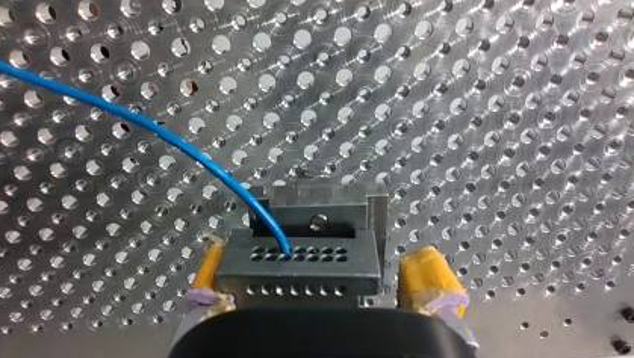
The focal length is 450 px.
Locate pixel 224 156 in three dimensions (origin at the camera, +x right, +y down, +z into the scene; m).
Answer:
(-0.051, -0.013, 0.253)

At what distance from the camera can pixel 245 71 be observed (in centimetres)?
23.4

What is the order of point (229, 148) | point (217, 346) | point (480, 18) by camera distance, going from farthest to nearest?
point (229, 148), point (480, 18), point (217, 346)

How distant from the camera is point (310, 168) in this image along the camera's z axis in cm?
25.8

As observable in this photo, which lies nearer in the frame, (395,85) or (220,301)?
(220,301)

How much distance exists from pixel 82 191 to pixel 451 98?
8.29 inches

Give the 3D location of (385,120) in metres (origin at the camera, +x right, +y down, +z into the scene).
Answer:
(0.037, -0.032, 0.247)

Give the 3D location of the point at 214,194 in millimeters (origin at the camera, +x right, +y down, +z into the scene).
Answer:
(-59, 9, 263)

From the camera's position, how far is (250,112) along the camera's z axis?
0.798 feet

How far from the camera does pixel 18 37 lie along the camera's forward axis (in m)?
0.224

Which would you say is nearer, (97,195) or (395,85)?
(395,85)

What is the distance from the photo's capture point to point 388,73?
0.777 ft

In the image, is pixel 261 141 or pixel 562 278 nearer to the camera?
pixel 261 141

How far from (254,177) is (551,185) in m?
0.173

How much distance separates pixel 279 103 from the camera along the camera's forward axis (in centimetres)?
24.2

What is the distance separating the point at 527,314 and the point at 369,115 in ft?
0.598

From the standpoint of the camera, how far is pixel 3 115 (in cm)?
23.9

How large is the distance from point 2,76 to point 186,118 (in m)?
0.092

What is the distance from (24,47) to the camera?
0.226 metres

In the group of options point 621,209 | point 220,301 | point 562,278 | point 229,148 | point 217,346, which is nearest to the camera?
point 217,346

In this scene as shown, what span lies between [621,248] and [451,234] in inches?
4.33

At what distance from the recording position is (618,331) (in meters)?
0.319

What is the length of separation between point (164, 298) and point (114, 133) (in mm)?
112
